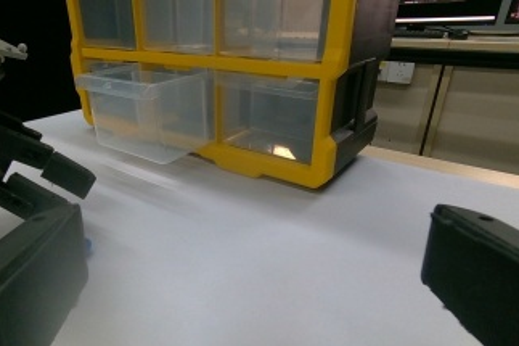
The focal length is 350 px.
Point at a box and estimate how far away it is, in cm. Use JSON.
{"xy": [150, 103], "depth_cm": 32.4}
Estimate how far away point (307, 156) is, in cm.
34.4
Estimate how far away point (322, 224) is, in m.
0.294
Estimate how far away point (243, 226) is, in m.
0.294
